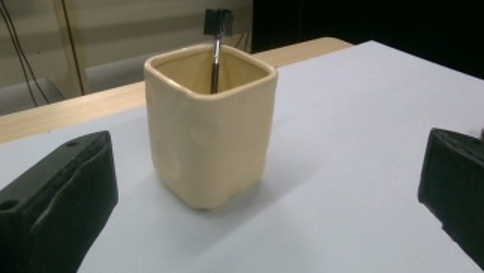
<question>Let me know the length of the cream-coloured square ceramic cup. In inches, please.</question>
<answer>5.3</answer>
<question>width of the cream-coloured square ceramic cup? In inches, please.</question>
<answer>3.7</answer>
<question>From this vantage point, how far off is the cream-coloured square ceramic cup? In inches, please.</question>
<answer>8.4</answer>
